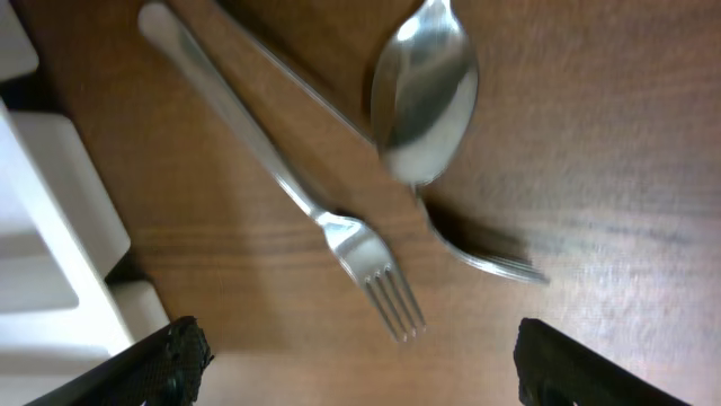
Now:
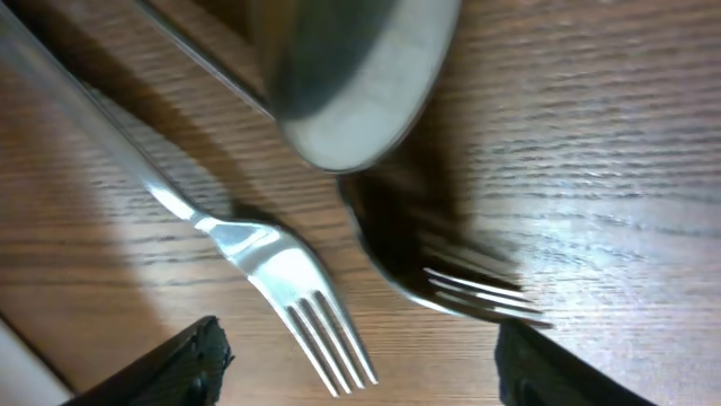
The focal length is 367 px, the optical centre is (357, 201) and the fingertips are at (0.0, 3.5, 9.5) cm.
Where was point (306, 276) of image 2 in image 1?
[381, 261]
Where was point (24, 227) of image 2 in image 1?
[196, 224]
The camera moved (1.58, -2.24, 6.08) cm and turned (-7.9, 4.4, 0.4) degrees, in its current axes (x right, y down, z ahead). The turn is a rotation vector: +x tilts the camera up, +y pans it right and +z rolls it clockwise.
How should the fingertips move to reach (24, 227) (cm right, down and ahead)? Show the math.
Same point in image 1: (196, 224)
Lens distortion: small
Corrected for the turn = (196, 224) rotated by (7.9, -4.4, -0.4) degrees = (161, 174)
Disparity in x = 161 - 24 = 137 px
Pixels from centre = 161 - 357 = -196 px
Depth = (focal length * move right - pixels from centre * move ahead) / disparity = (367 * 1.58 - (-196) * 6.08) / 137 = (579.86 - (-1191.68)) / 137 = 1771.54 / 137 = 12.9 cm
Right of the camera ≈ -11.9 cm
Down from the camera ≈ 0.9 cm
From the fingertips = (right, down, depth) - fingertips = (-11.9, 0.9, 12.9) - (0.0, 3.5, 9.5) = (-11.9, -2.6, 3.4) cm
Is that point where the fingertips would close? no
